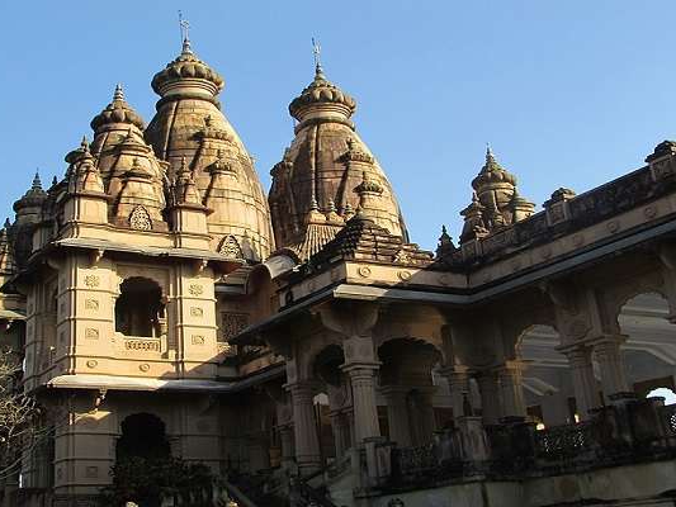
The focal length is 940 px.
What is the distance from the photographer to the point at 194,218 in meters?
29.7

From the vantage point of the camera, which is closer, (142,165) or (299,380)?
(299,380)

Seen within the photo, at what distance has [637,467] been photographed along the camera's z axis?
14458 mm

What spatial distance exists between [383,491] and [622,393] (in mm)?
4787

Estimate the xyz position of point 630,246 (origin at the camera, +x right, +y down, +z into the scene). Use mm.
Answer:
(4906, -117, 15860)

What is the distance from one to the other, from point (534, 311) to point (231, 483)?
7.51 meters

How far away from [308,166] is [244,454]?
17344 millimetres

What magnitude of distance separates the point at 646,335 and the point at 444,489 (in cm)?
1027

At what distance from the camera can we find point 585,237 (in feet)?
58.0

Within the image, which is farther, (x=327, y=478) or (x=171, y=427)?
(x=171, y=427)

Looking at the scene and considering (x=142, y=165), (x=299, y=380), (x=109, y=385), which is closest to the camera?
(x=299, y=380)

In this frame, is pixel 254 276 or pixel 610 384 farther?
pixel 254 276

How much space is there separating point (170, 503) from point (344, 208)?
20.9m

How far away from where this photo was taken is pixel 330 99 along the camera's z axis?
147 ft

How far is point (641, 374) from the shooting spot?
2631 centimetres

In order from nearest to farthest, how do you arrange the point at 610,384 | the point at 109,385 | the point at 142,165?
the point at 610,384 < the point at 109,385 < the point at 142,165

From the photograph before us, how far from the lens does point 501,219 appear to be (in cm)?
3311

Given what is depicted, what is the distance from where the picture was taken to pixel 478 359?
64.2ft

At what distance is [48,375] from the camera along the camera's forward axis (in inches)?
1051

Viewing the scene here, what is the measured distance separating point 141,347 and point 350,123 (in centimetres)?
2132

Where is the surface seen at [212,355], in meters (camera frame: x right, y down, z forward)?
(-3.79, 3.08, 28.19)

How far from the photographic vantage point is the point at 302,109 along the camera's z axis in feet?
148

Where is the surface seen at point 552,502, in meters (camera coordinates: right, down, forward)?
(3.53, 4.11, 15.55)
